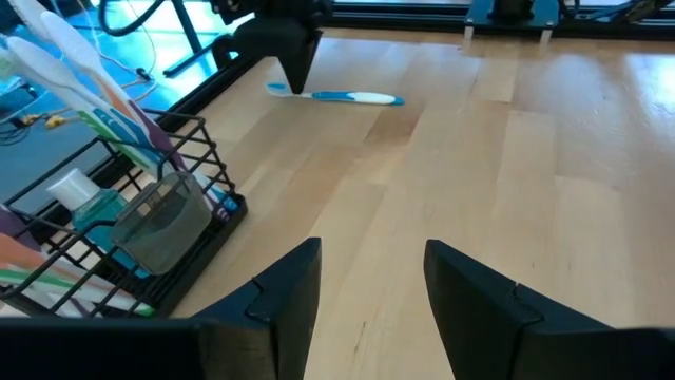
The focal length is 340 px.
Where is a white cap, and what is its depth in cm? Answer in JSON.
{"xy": [74, 189], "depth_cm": 22.8}
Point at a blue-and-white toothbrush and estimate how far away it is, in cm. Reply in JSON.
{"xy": [277, 89], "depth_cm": 48.7}
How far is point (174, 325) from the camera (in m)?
0.035
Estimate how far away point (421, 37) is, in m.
0.550
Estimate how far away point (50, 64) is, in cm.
19.6
